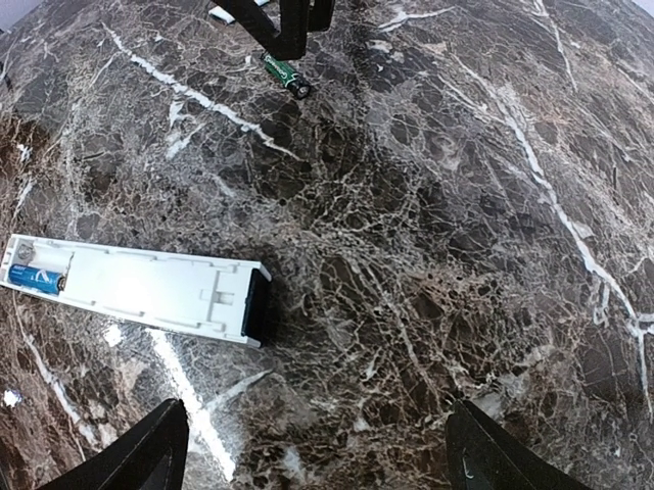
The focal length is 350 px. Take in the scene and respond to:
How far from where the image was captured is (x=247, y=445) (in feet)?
0.394

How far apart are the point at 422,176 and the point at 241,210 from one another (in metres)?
0.084

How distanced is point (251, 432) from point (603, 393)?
15.4cm

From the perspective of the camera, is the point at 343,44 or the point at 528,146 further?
the point at 343,44

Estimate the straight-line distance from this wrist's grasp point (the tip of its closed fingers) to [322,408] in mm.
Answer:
32

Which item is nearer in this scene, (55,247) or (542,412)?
(542,412)

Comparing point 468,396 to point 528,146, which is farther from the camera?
point 528,146

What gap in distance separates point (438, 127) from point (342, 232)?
7.6 centimetres

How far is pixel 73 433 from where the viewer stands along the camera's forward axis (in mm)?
124

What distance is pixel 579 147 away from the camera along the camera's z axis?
0.506 feet

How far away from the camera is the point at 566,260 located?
0.134 metres

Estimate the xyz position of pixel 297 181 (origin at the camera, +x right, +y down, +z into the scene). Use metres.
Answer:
(-0.009, -0.030, 0.159)

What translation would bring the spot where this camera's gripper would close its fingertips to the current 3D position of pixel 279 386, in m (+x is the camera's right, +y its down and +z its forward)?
(-0.015, 0.002, 0.034)

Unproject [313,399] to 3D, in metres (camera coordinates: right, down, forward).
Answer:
(-0.002, 0.059, 0.125)

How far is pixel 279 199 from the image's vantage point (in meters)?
0.157

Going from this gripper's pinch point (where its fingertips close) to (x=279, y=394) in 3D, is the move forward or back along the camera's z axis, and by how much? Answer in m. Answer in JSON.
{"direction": "forward", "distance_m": 0.033}

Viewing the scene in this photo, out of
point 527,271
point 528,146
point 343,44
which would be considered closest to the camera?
point 527,271

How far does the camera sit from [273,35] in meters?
0.139

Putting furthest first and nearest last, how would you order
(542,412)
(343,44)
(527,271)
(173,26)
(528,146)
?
1. (173,26)
2. (343,44)
3. (528,146)
4. (527,271)
5. (542,412)

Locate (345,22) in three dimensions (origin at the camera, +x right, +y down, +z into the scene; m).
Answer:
(0.019, -0.149, 0.201)

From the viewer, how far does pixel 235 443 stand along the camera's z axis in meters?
0.121

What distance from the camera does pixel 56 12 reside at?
292mm

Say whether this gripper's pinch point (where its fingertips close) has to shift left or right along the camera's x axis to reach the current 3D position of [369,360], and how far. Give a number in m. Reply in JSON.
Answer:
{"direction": "right", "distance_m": 0.020}

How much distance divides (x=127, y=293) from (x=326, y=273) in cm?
8.1

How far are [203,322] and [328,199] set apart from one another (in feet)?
0.248

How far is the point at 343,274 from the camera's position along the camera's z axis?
0.142 m

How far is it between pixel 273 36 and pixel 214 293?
115 millimetres
